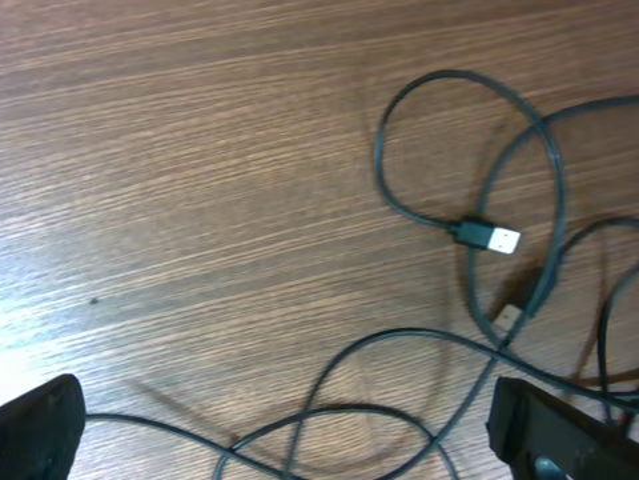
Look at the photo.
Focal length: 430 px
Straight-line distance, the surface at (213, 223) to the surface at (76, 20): 5 in.
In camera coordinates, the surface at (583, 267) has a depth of 10 in.
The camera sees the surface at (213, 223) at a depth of 9 in.
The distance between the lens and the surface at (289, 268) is 9 in.
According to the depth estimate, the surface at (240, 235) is 9 in from the camera.
